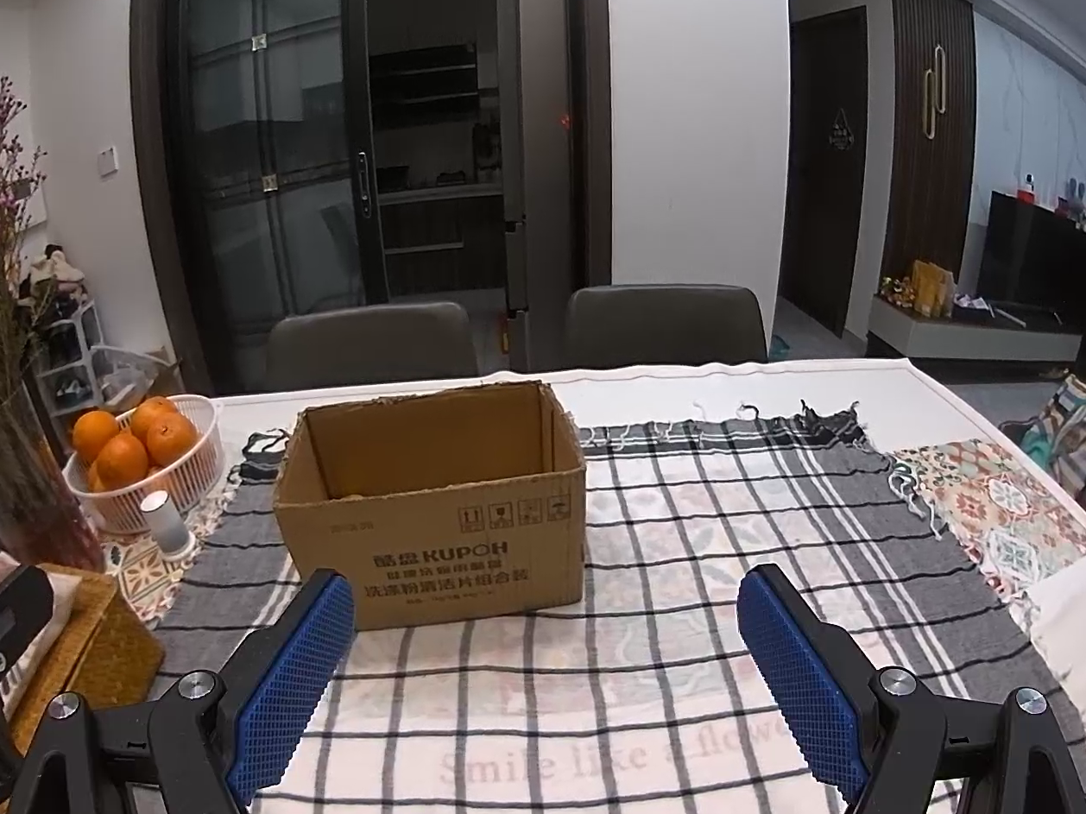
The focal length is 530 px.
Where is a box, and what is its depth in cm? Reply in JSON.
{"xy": [432, 514], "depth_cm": 36.8}
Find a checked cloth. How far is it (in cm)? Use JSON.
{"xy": [622, 696], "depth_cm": 37.0}
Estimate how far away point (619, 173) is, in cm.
144.8
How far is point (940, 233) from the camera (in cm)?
225.5
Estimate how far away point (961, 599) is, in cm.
39.7
